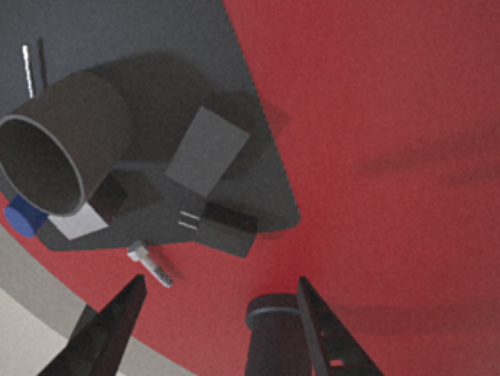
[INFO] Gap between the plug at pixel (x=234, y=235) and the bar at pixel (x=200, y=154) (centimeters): 2.0
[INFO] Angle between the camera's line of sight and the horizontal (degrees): 50
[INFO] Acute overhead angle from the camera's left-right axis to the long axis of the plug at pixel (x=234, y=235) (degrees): 18
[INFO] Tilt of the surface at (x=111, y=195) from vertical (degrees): 0
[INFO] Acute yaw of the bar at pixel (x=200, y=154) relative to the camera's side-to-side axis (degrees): 59
